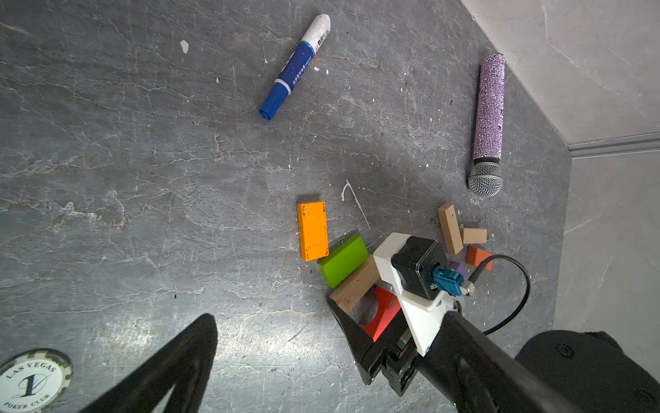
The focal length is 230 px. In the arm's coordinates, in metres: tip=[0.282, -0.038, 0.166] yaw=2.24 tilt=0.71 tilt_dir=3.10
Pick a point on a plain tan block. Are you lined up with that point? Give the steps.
Plain tan block: at (445, 212)
Going straight down, the gripper lands at: (249, 257)
Offset right in the image ≈ 0.295 m
Offset up in the image ≈ 0.038 m
Image right, in the arm's axes = (cos(yaw), sin(yaw)) = (cos(2.24), sin(2.24)) = (-0.620, 0.784)
Image up, in the arm's axes = (-sin(yaw), cos(yaw)) = (-0.784, -0.620)
Move = offset right × image right + offset up × image up = 0.295 × (-0.620, 0.784) + 0.038 × (-0.784, -0.620) = (-0.213, 0.208) m
Target = tip + move = (0.282, -0.038) + (-0.213, 0.208) = (0.069, 0.170) m
Length of the move = √((-0.213)² + 0.208²) = 0.298 m
Lined up (within 0.02 m)? 0.298 ≥ 0.02, so no
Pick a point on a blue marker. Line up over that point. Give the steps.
Blue marker: at (317, 32)
Going straight down, the gripper lands at: (249, 257)
Offset right in the image ≈ 0.060 m
Offset up in the image ≈ 0.220 m
Image right, in the arm's axes = (cos(yaw), sin(yaw)) = (cos(2.24), sin(2.24)) = (-0.620, 0.784)
Image up, in the arm's axes = (-sin(yaw), cos(yaw)) = (-0.784, -0.620)
Move = offset right × image right + offset up × image up = 0.060 × (-0.620, 0.784) + 0.220 × (-0.784, -0.620) = (-0.210, -0.089) m
Target = tip + move = (0.282, -0.038) + (-0.210, -0.089) = (0.072, -0.127) m
Length of the move = √((-0.210)² + (-0.089)²) = 0.228 m
Lined up before the move (within 0.02 m)? 0.228 ≥ 0.02, so no
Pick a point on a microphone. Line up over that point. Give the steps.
Microphone: at (484, 179)
Going straight down, the gripper lands at: (249, 257)
Offset right in the image ≈ 0.366 m
Offset up in the image ≈ 0.089 m
Image right, in the arm's axes = (cos(yaw), sin(yaw)) = (cos(2.24), sin(2.24)) = (-0.620, 0.784)
Image up, in the arm's axes = (-sin(yaw), cos(yaw)) = (-0.784, -0.620)
Move = offset right × image right + offset up × image up = 0.366 × (-0.620, 0.784) + 0.089 × (-0.784, -0.620) = (-0.297, 0.232) m
Target = tip + move = (0.282, -0.038) + (-0.297, 0.232) = (-0.015, 0.194) m
Length of the move = √((-0.297)² + 0.232²) = 0.377 m
Lined up before the move (within 0.02 m)? 0.377 ≥ 0.02, so no
